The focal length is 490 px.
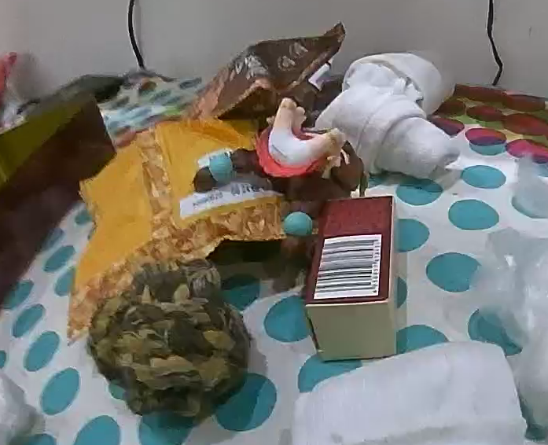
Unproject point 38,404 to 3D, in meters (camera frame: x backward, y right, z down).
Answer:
(-0.197, -0.115, 0.073)

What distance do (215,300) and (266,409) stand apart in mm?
42

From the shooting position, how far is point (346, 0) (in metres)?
0.379

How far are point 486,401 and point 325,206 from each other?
116 millimetres

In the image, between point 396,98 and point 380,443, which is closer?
point 380,443

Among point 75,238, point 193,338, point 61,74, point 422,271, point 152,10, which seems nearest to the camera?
point 193,338

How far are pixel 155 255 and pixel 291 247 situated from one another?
0.193 feet

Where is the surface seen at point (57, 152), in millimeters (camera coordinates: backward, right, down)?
(-332, -160, -60)

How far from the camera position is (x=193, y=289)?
6.32 inches

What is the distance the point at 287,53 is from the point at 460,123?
133mm

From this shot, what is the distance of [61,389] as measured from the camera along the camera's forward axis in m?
0.200

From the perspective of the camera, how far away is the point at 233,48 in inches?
18.69

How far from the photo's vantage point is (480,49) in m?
0.336

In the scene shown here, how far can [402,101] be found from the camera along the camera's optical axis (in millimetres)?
243

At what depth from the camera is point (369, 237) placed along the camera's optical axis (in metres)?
0.176

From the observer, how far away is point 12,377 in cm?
21.8

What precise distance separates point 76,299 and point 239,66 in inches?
7.72

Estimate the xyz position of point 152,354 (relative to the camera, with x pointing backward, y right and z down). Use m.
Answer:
(-0.142, -0.038, 0.038)

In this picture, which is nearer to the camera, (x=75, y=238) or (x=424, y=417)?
(x=424, y=417)

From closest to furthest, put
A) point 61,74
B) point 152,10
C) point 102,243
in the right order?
point 102,243, point 152,10, point 61,74

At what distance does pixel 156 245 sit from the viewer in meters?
0.203

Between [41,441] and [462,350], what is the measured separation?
0.177 metres

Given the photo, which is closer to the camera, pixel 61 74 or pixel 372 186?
pixel 372 186
